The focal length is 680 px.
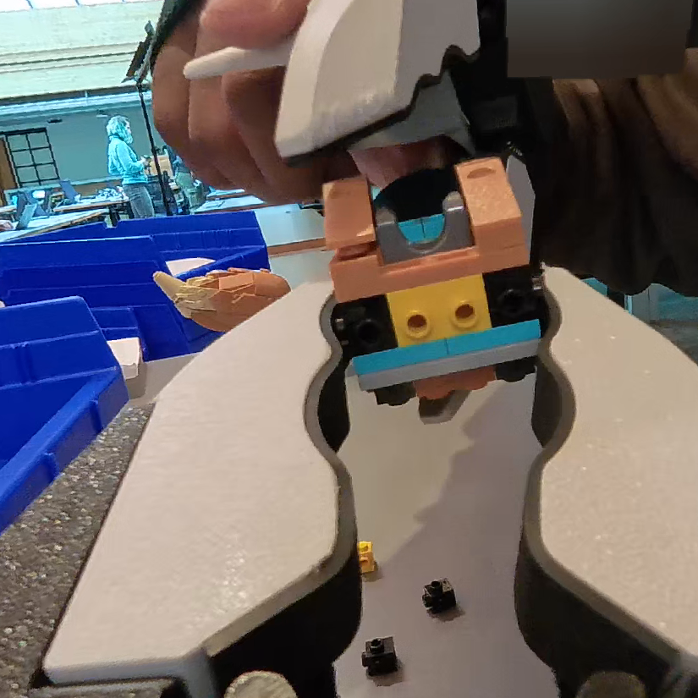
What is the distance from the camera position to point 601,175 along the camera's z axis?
33.4 cm

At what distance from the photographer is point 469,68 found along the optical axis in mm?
190

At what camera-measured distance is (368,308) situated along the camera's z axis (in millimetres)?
115

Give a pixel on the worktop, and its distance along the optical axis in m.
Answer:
(447,485), 0.356 m

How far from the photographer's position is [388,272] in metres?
0.110

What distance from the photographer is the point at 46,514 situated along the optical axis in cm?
8.4

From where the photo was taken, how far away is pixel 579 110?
12.90 inches

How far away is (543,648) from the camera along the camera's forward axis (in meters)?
0.074
